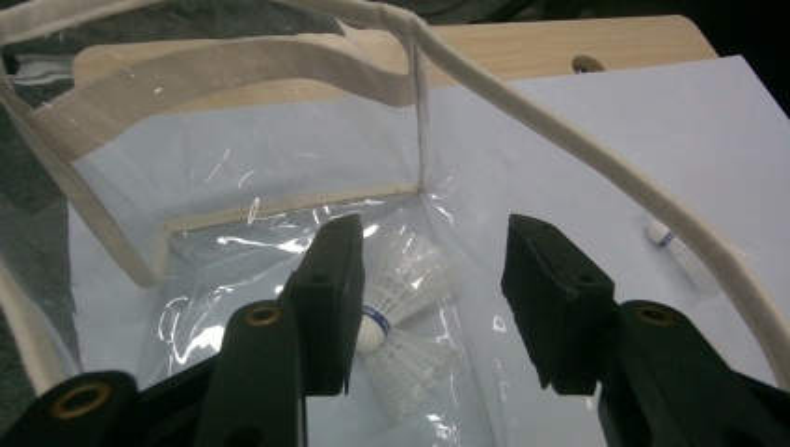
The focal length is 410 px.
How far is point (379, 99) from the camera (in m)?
0.21
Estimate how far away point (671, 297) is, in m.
0.38
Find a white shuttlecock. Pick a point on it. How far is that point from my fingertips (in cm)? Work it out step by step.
Where the fingertips would meet: pixel (430, 250), depth ≈ 11.4 cm
White shuttlecock: pixel (410, 362), depth ≈ 29.5 cm
Forward = object depth − fingertip depth = 29.5 − 11.4 = 18.1 cm
Right of the fingertips ≈ 0.1 cm
Down from the fingertips ≈ 9.4 cm
Straight-line distance = √(forward² + right² + down²) = √(18.1² + 0.1² + 9.4²) = 20.4 cm
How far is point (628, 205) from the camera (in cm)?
40.8
